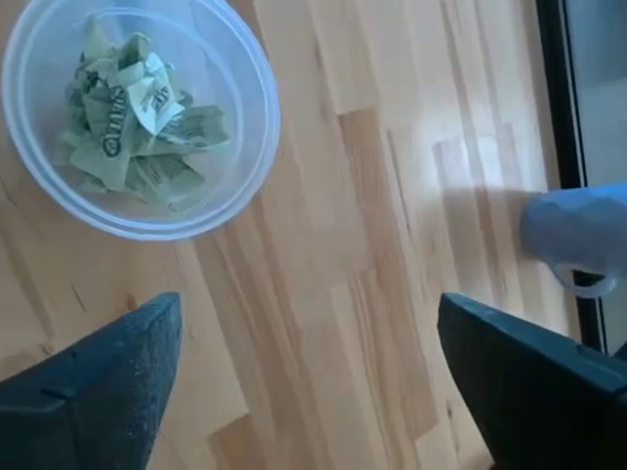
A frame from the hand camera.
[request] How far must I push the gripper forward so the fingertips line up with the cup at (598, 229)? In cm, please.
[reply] 24.5
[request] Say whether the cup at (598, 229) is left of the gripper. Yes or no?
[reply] No
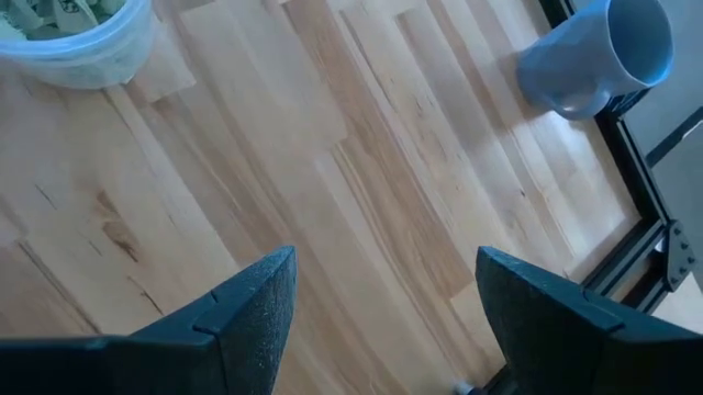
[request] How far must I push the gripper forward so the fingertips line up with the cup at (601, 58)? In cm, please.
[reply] 21.4
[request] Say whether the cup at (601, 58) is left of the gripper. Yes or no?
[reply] No
